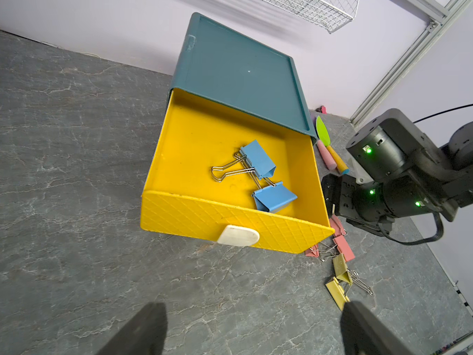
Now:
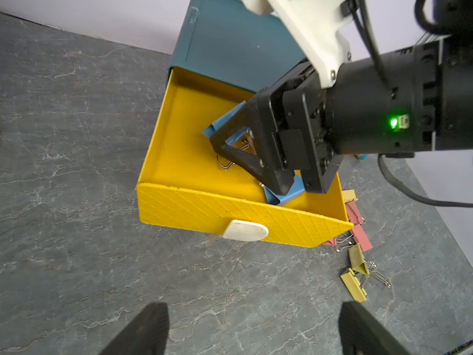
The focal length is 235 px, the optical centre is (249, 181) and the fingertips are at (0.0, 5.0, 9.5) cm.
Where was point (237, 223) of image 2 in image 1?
[231, 228]
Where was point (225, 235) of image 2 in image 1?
[220, 240]
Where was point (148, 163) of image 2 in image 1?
[152, 173]
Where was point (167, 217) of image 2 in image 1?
[166, 223]
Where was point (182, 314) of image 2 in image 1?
[174, 323]
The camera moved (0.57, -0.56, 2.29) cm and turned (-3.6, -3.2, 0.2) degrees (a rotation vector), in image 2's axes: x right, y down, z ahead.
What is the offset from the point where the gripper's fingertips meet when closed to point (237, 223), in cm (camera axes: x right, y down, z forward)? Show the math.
In image 1: (231, 228)
Lens distortion: small, but non-square pixels can throw off triangulation
Depth ≈ 18.9 cm
Right of the camera ≈ -1.0 cm
Down from the camera ≈ 3.2 cm
From the fingertips = (right, down, depth) - fingertips = (-1.0, 3.2, 18.9) - (0.0, 5.0, 9.5) = (-1.0, -1.8, 9.4) cm
Would the fingertips close on that exact spot? no
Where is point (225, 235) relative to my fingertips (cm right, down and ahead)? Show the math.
In image 1: (220, 240)
Lens distortion: small
With the camera's turn undone = (220, 240) rotated by (3.6, 3.2, -0.2) degrees = (234, 224)
Parallax in y = 224 - 235 = -11 px
Pixels from centre = 224 - 181 = 43 px
Depth = (focal length · move down - pixels from centre · move ahead) / parallax = (235 · (-0.56) - 43 · 2.29) / (-11) = (-131.6 - 98.47) / (-11) = -230.07 / (-11) = 20.9 cm
Right of the camera ≈ -2.1 cm
Down from the camera ≈ 4.5 cm
From the fingertips = (right, down, depth) - fingertips = (-2.1, 4.5, 20.9) - (0.0, 5.0, 9.5) = (-2.1, -0.5, 11.4) cm
Would the fingertips close on that exact spot? no
